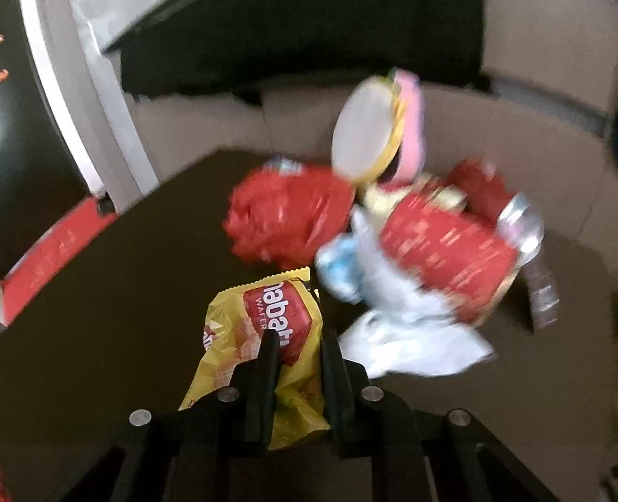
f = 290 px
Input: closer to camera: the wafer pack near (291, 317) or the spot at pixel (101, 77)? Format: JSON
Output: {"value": "wafer pack near (291, 317)"}
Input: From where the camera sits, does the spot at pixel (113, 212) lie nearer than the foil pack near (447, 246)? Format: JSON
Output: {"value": false}
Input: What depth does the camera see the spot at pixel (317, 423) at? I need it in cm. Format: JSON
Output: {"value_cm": 8.7}
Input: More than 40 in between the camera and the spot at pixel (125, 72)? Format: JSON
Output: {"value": false}
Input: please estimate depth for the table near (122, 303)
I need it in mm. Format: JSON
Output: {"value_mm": 228}
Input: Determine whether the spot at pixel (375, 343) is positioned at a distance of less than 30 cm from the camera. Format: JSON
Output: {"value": true}
